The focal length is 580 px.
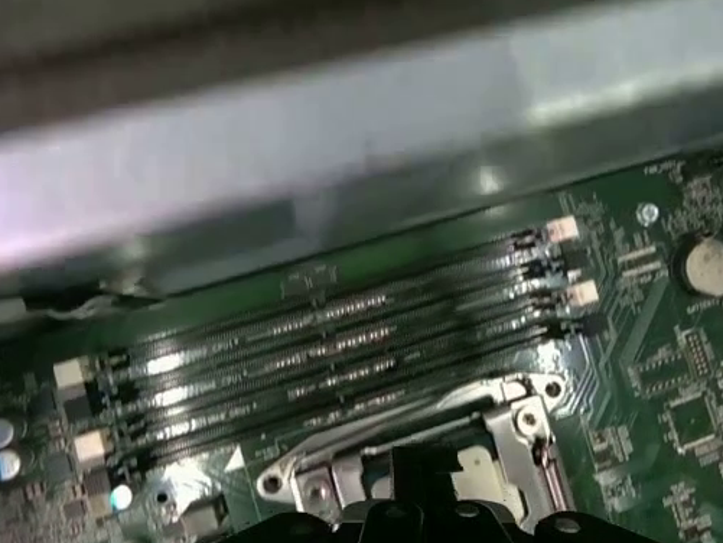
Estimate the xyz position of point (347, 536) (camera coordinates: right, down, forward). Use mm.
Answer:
(-3, 50, 109)

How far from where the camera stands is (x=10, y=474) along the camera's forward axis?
0.163 metres

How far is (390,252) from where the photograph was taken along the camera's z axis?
0.604 ft

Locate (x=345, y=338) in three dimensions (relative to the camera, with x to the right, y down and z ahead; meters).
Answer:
(-0.005, 0.021, 0.181)

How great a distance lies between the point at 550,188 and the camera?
0.627ft

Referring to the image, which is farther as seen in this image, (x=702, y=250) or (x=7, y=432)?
(x=702, y=250)

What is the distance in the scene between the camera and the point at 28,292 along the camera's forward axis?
13.2 centimetres

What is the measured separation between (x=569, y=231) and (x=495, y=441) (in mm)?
69

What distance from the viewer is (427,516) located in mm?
112

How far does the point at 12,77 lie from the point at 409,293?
0.156 meters

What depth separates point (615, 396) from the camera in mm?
189

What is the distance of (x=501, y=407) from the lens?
179 millimetres

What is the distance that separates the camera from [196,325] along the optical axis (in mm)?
177

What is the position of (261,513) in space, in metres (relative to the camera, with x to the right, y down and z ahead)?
(-0.030, 0.073, 0.177)

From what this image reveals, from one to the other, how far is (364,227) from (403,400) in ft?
0.188

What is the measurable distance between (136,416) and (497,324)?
11.3cm

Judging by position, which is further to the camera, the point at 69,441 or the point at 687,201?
the point at 687,201

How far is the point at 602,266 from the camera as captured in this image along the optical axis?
0.192 meters

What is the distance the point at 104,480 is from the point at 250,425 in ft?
0.136

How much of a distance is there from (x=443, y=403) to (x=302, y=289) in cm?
5.7

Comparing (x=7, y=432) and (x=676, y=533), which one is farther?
(x=676, y=533)
